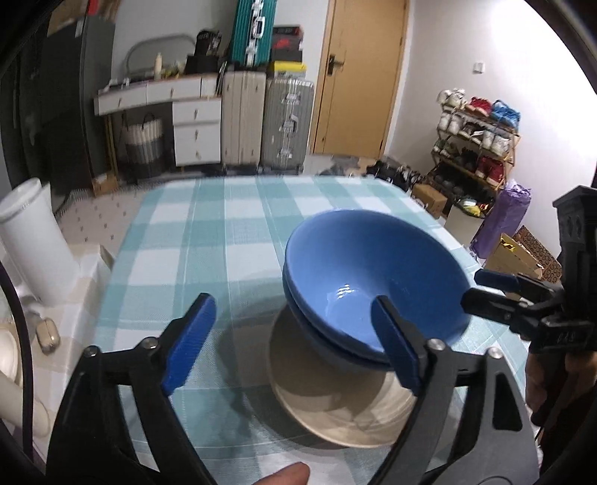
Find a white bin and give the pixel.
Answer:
[34,239]

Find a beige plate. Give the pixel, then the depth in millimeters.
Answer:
(336, 410), 194 millimeters

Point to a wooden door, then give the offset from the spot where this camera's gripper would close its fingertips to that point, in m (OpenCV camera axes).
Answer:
(358, 75), offset (0.816, -1.992, 2.103)

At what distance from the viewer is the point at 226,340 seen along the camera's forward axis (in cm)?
25.9

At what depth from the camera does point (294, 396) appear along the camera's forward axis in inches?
7.85

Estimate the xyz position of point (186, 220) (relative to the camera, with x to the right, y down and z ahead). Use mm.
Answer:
(-224, -29, 447)

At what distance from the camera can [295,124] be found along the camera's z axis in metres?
1.790

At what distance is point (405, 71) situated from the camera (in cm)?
229.5

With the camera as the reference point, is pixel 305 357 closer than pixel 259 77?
Yes

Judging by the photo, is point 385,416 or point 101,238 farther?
point 101,238

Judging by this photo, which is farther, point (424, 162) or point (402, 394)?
point (424, 162)

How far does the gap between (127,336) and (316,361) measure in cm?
24.9

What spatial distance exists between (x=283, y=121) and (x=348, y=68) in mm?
1349

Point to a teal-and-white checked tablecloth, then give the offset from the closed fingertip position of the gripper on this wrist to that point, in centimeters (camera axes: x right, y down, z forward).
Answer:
(209, 231), offset (-16.1, -4.0, 29.6)

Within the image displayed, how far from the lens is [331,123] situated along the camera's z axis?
2.551 meters

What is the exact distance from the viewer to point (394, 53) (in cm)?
210.3

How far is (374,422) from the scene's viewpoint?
18.1 cm

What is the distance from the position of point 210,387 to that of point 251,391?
0.155 ft

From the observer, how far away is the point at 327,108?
2431mm

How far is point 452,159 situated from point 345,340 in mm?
2255

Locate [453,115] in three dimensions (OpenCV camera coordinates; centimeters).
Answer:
(147.9, -109.1, 150.8)
